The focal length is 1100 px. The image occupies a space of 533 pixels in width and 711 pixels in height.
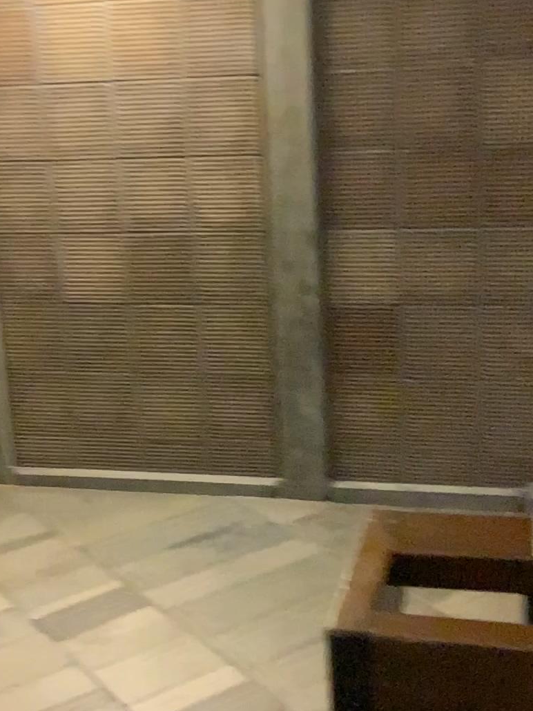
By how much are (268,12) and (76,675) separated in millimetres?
2058

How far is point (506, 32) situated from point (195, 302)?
1341 millimetres

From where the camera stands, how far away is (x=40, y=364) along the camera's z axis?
4017mm

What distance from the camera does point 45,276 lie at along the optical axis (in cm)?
392

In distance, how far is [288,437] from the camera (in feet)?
12.6

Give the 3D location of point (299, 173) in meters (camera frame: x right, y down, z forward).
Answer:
(0.11, -0.59, 3.57)

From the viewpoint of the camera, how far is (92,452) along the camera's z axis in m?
4.05

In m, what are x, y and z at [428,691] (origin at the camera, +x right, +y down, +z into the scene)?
(0.17, 0.35, 1.16)

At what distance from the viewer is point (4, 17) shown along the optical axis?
3.68 meters

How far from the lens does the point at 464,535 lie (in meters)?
1.34

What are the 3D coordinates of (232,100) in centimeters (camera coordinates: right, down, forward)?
(-11, -83, 357)

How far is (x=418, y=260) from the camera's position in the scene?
11.7ft

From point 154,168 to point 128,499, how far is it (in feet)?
3.86

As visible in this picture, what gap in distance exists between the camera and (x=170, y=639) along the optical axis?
2986 millimetres

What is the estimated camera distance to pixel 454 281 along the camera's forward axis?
11.6 ft
